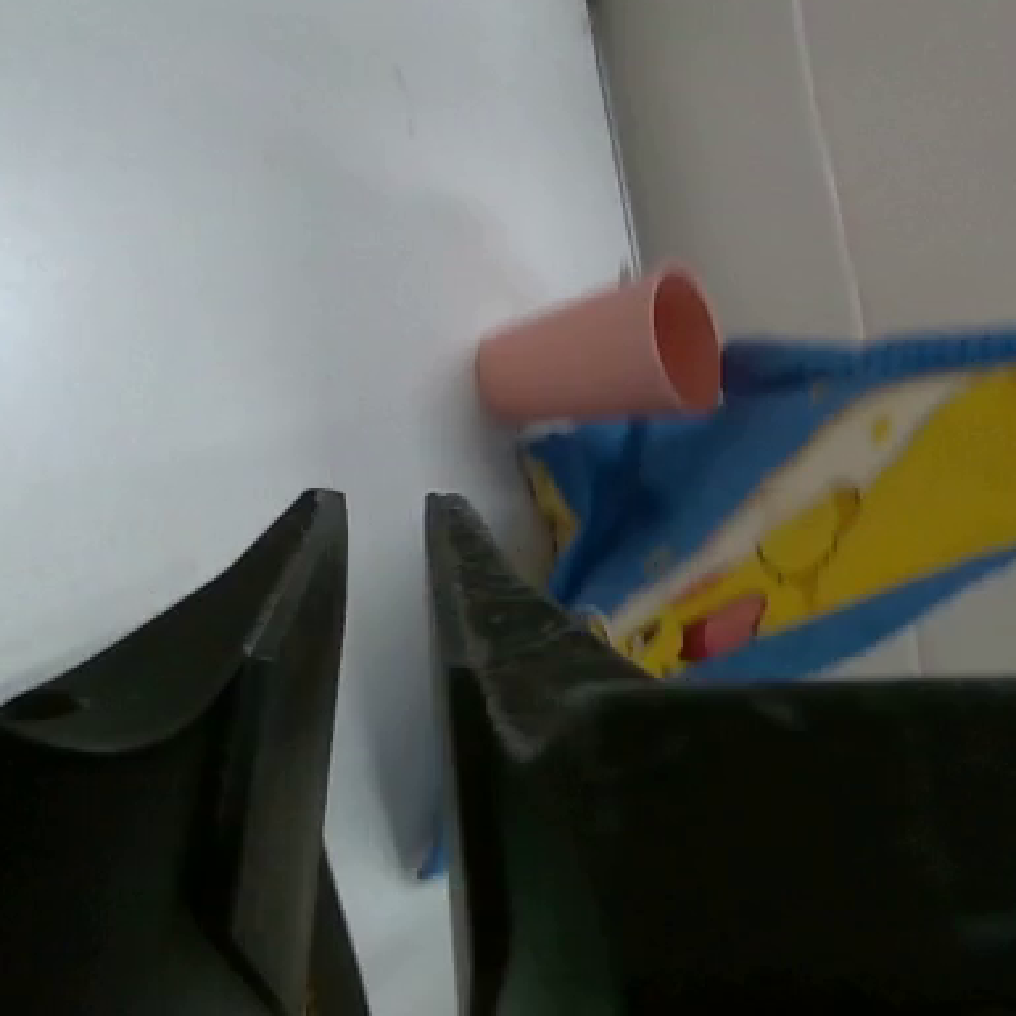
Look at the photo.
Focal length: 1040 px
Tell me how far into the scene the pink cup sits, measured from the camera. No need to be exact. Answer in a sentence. The picture puts the pink cup at a depth of 0.57 m.
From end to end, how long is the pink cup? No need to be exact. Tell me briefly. Tip to tip, the pink cup measures about 0.14 m.
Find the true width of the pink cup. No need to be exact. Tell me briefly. Edge to edge, the pink cup spans 0.07 m.
